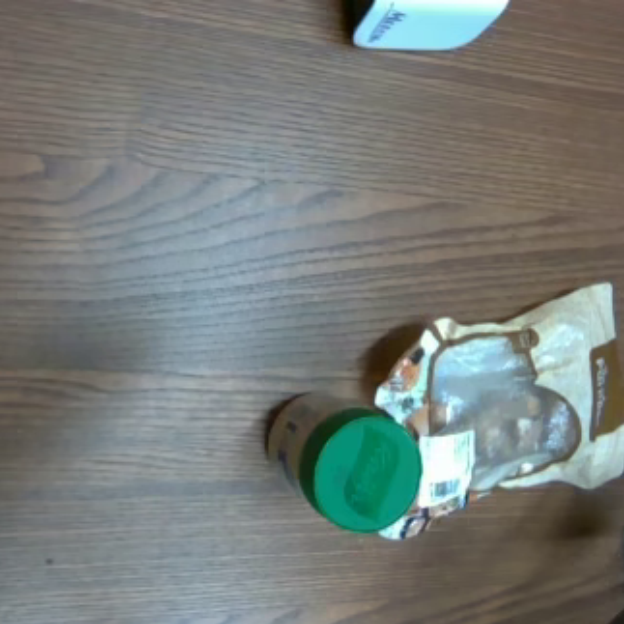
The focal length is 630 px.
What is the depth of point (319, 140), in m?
0.404
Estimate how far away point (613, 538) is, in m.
0.505
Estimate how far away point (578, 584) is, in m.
0.498
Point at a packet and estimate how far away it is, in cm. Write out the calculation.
Position in the image: (507, 395)
Endpoints: (477, 324), (512, 485)
Apparent size = √((512 - 477)² + (485 - 324)²) = 165 px
Actual size ≈ 12.3 cm
Depth = focal length · actual size / apparent size = 630 · 12.3 / 165 = 47.0 cm
